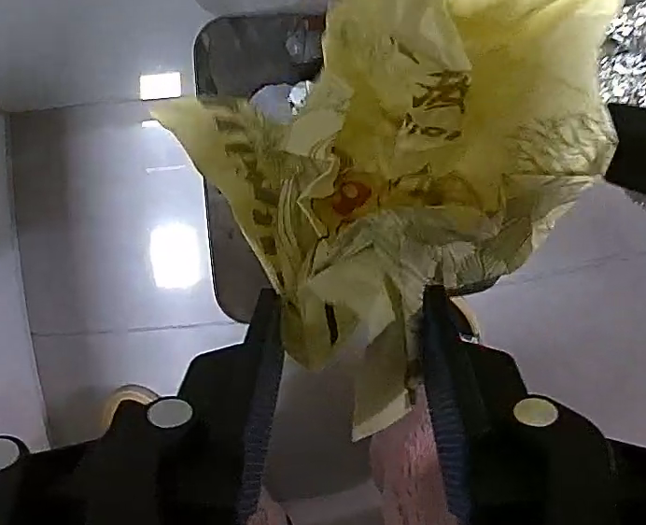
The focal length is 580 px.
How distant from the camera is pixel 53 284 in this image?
0.655 m

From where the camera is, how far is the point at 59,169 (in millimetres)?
631

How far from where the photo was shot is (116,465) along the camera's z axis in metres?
0.070

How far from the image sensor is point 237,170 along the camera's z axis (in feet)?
0.417

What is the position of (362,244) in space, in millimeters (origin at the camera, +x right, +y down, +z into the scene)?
(8, -3, 111)

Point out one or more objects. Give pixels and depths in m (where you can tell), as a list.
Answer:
- bin (227, 231)
- crumpled yellow printed wrapper (445, 81): 0.105 m

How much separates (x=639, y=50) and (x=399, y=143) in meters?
0.063

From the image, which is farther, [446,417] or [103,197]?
[103,197]

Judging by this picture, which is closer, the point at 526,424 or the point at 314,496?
the point at 526,424

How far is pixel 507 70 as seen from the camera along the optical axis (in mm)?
106

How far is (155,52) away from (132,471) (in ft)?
1.321

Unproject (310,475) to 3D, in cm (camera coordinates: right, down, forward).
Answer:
(-1.9, 28.9, 74.4)

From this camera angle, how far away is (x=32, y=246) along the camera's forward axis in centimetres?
64.2

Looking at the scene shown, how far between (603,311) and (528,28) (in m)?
0.792

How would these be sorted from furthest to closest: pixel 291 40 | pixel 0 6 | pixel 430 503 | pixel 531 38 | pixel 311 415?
pixel 311 415
pixel 430 503
pixel 291 40
pixel 0 6
pixel 531 38

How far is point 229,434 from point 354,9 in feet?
0.246

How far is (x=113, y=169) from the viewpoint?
2.108ft

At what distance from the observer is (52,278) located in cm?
65.4
